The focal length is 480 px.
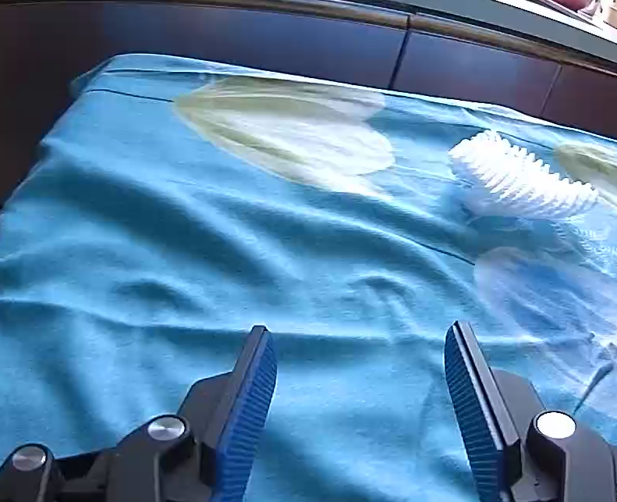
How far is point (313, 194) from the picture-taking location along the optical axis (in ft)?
0.877

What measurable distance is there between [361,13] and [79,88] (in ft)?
1.236

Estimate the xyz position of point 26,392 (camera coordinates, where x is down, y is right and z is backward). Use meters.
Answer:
(0.051, -0.100, -0.143)

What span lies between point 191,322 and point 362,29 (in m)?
0.519

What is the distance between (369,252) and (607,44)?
820 millimetres

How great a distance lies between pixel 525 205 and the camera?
27.9 cm

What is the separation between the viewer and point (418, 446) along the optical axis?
0.164 metres

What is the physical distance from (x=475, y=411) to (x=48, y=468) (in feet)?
0.267

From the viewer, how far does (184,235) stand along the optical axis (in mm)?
217

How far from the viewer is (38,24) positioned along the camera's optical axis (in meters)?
0.443

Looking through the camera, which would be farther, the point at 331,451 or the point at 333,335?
the point at 333,335

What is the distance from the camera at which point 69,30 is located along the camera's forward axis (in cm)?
46.2

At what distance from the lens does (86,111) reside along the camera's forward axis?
0.919 ft

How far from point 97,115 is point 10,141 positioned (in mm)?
358

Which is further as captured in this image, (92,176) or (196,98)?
(196,98)

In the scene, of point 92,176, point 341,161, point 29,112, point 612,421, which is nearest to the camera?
point 612,421

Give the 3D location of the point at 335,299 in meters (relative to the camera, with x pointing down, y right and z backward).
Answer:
(0.022, 0.012, -0.214)

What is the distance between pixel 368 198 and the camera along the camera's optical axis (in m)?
0.272

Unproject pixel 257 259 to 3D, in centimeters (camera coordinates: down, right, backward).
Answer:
(0.4, -2.3, -21.6)

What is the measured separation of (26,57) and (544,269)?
56.8cm

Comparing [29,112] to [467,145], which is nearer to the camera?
[467,145]

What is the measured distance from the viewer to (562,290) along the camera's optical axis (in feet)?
0.831

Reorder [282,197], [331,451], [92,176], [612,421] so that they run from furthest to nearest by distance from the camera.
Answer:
1. [282,197]
2. [92,176]
3. [612,421]
4. [331,451]
